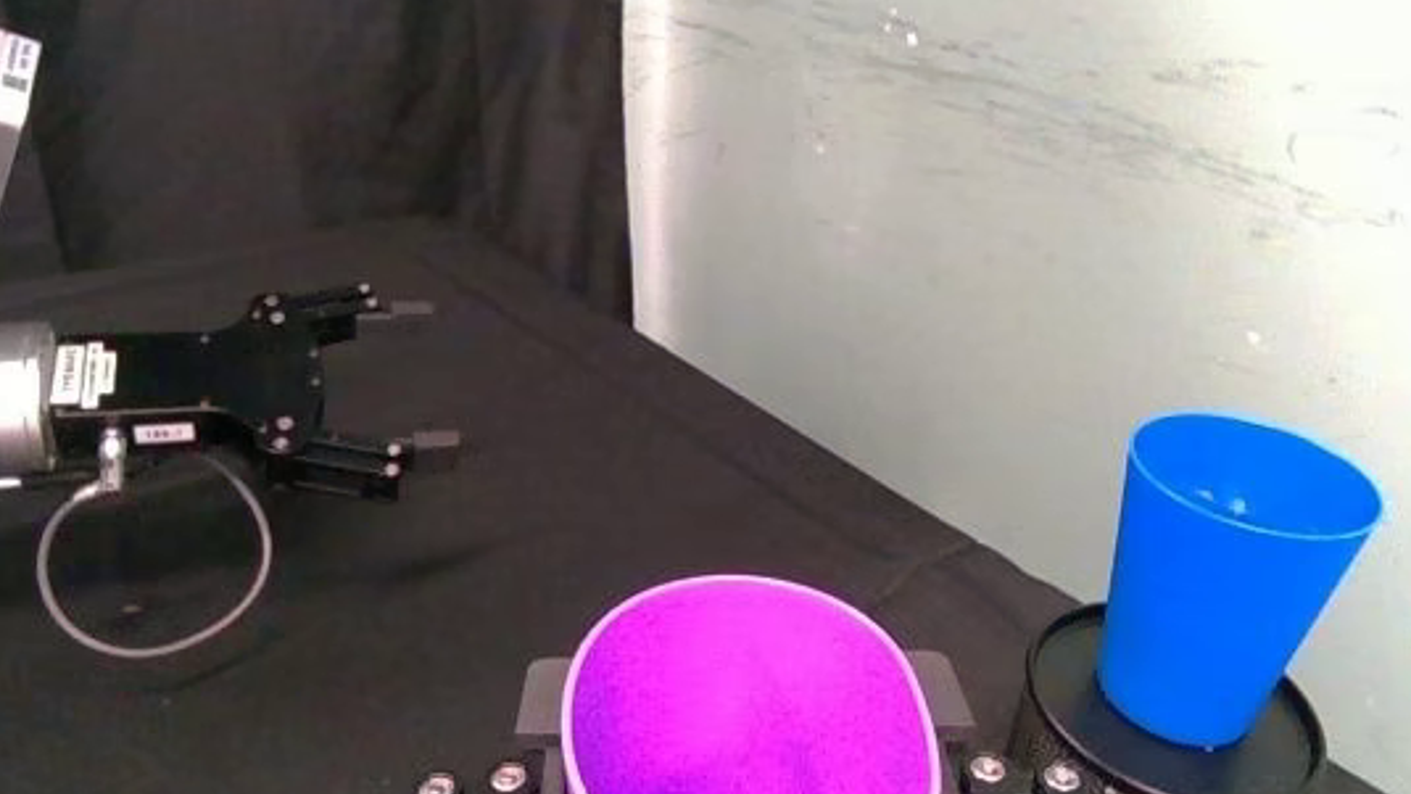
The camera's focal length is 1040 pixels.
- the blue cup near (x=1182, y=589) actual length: 9.6 centimeters
